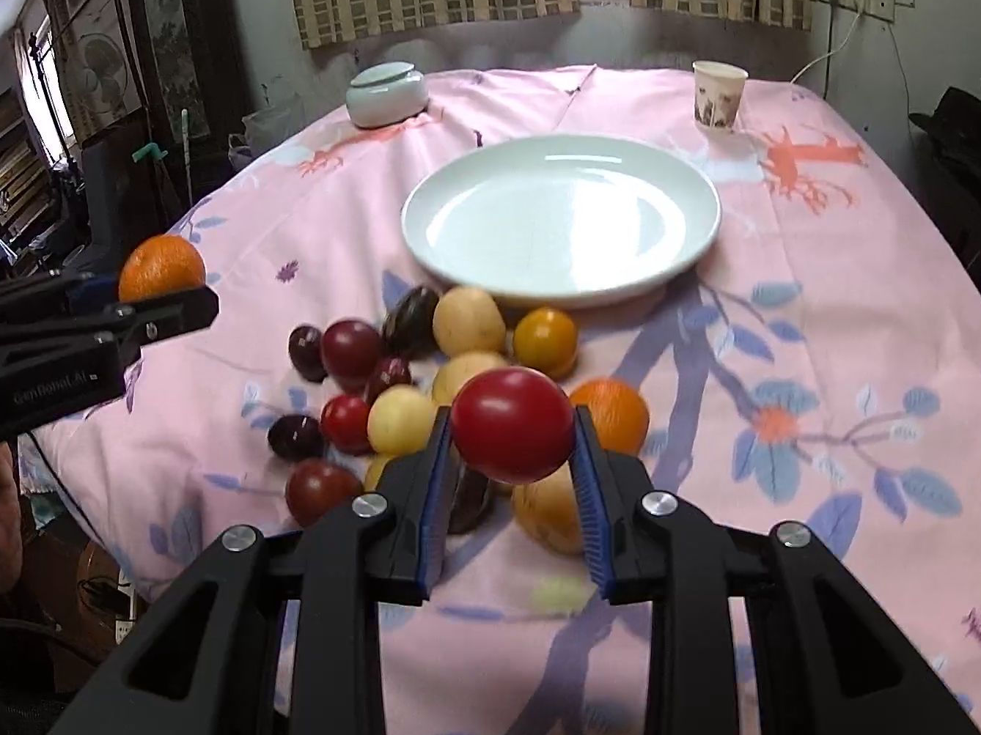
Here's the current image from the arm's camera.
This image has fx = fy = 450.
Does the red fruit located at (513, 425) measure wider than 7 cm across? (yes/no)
No.
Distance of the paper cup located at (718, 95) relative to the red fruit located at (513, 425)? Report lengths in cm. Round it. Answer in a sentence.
The distance of the red fruit located at (513, 425) from the paper cup located at (718, 95) is about 52 cm.
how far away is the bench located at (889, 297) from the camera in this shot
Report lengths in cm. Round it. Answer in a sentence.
Looking through the camera, the bench located at (889, 297) is about 25 cm away.
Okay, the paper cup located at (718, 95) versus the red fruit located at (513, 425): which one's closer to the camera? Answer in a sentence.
Depth-wise, of the paper cup located at (718, 95) and the red fruit located at (513, 425), the nearer is the red fruit.
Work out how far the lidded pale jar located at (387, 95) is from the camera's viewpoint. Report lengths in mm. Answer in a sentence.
The camera sees the lidded pale jar located at (387, 95) at a depth of 625 mm.
